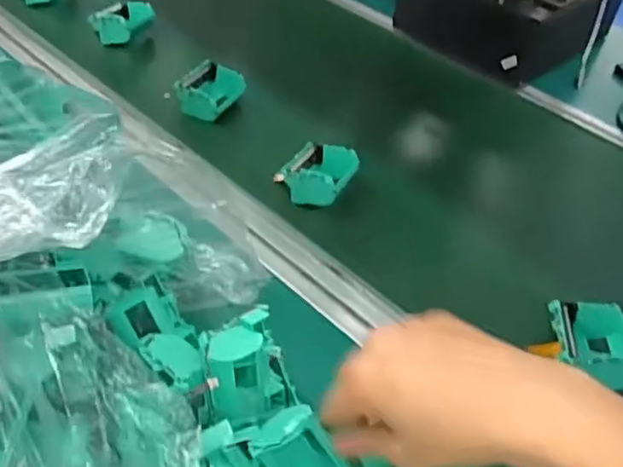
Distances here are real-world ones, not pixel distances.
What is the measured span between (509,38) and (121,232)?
60.0 cm

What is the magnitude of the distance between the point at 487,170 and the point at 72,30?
0.66m

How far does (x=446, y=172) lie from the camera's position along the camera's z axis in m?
0.77

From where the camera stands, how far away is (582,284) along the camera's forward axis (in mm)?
620

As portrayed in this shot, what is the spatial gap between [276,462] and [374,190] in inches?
15.74

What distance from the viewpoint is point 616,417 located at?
0.29m

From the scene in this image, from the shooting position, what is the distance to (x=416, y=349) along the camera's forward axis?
0.33 meters

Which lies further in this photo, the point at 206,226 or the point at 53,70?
the point at 53,70

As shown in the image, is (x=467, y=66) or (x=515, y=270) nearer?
(x=515, y=270)

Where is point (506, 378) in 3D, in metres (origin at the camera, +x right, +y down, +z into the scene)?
(0.093, 0.069, 0.307)

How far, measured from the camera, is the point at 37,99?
463 mm

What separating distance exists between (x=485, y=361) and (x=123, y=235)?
299mm

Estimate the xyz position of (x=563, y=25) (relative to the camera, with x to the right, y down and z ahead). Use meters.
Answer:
(0.335, -0.276, 0.856)

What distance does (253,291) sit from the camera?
1.844ft

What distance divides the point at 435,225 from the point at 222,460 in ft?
1.31

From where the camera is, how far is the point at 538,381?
0.995ft

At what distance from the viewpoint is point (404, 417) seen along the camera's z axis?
31.8 cm

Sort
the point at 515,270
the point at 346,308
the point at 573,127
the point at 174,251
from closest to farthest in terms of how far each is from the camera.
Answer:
the point at 174,251
the point at 346,308
the point at 515,270
the point at 573,127

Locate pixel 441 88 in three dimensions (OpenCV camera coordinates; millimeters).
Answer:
(187, -209, 925)

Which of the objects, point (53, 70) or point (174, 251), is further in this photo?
point (53, 70)

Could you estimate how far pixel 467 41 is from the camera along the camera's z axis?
2.921ft

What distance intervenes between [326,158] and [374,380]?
1.272 feet

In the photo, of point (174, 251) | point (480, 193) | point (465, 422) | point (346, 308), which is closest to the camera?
point (465, 422)
